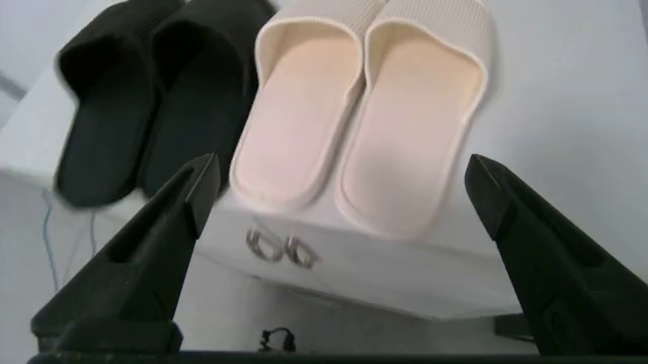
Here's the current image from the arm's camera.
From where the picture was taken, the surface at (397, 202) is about 259 mm away.
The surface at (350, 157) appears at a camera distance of 278 mm.
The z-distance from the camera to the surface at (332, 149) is 285 mm.
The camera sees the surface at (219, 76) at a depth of 343 mm.
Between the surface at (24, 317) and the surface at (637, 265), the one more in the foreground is the surface at (637, 265).
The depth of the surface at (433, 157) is 266 mm.
